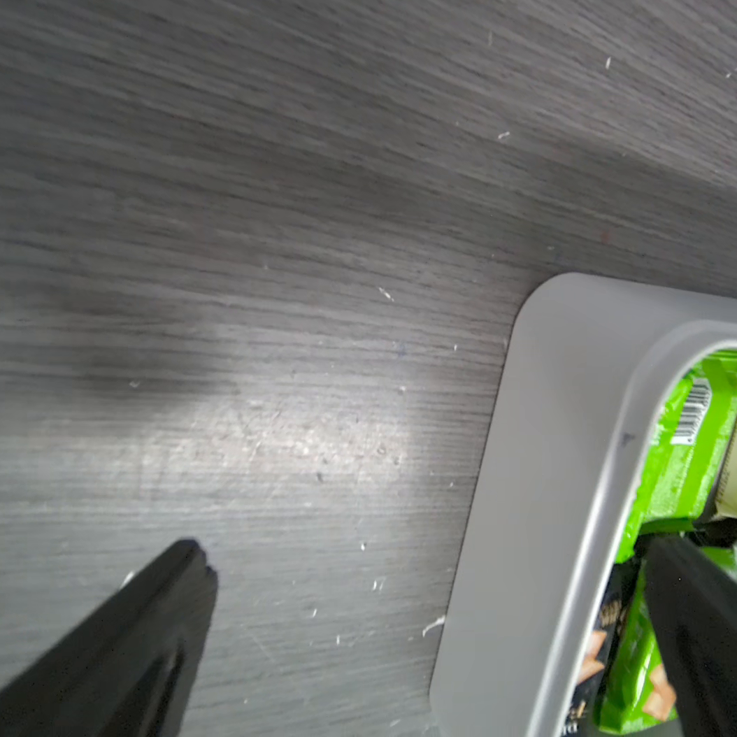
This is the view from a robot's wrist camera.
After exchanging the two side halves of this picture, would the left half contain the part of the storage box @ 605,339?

yes

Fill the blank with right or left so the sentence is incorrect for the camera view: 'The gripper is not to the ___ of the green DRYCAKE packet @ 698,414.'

left

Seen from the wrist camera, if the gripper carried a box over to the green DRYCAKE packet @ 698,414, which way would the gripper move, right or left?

right

